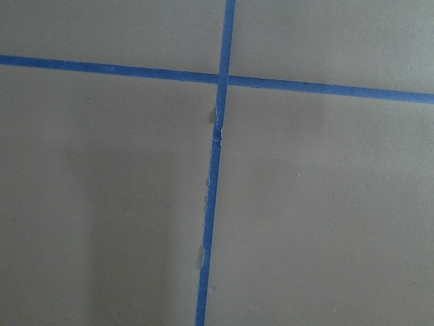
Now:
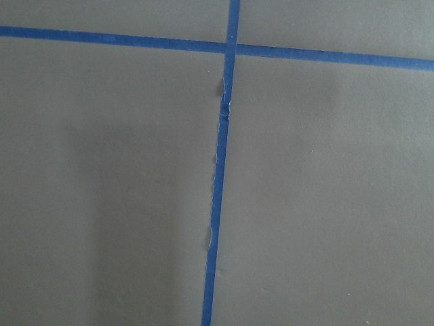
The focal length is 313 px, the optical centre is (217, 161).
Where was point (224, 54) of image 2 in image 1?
[216, 85]
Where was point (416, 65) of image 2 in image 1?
[394, 96]
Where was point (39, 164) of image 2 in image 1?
[40, 185]
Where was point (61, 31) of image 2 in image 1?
[64, 61]
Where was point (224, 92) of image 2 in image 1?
[217, 119]
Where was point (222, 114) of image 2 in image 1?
[215, 140]
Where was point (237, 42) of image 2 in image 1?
[229, 73]
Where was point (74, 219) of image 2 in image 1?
[73, 239]
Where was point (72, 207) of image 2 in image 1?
[71, 227]
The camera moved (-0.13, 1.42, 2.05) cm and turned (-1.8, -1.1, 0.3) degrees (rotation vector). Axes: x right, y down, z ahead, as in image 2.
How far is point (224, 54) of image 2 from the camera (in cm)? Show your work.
Same point in image 1: (216, 85)
Lens distortion: small
Without the rotation = (216, 85) rotated by (1.8, 1.1, -0.3) degrees = (222, 74)
Disparity in y = 74 − 54 = 20 px
Pixels from centre = 74 − 161 = -87 px
Depth = (focal length × move down − pixels from centre × move ahead) ÷ disparity = (313 × 1.42 − (-87) × 2.05) ÷ 20 = (444.46 − (-178.35)) ÷ 20 = 622.81 ÷ 20 = 31.1 cm
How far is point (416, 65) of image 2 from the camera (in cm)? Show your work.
Same point in image 1: (394, 96)
Lens distortion: small
Without the rotation = (394, 96) rotated by (1.8, 1.1, -0.3) degrees = (403, 84)
Disparity in y = 84 − 65 = 19 px
Pixels from centre = 84 − 161 = -77 px
Depth = (focal length × move down − pixels from centre × move ahead) ÷ disparity = (313 × 1.42 − (-77) × 2.05) ÷ 19 = (444.46 − (-157.85)) ÷ 19 = 602.31 ÷ 19 = 31.7 cm
